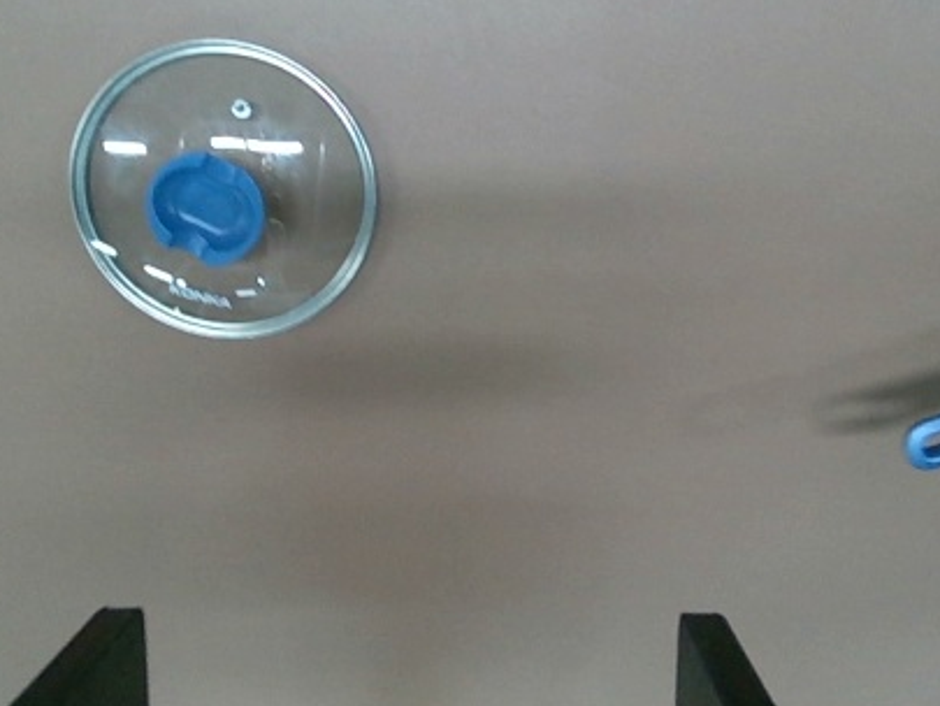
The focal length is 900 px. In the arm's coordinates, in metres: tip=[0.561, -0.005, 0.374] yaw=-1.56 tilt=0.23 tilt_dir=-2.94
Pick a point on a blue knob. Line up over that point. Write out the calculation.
Blue knob: pixel (205, 207)
Where the gripper would land: (425, 194)
Offset right in the image ≈ -0.114 m
Offset up in the image ≈ 0.008 m
Image right, in the arm's axes = (cos(yaw), sin(yaw)) = (cos(-1.56), sin(-1.56)) = (0.011, -1.000)
Image up, in the arm's axes = (-sin(yaw), cos(yaw)) = (1.000, 0.011)
Move = offset right × image right + offset up × image up = -0.114 × (0.011, -1.000) + 0.008 × (1.000, 0.011) = (0.007, 0.114) m
New position = tip + move = (0.561, -0.005) + (0.007, 0.114) = (0.568, 0.109) m
Distance to move = √(0.007² + 0.114²) = 0.114 m
Lined up already (within 0.02 m)? 0.114 ≥ 0.02, so no
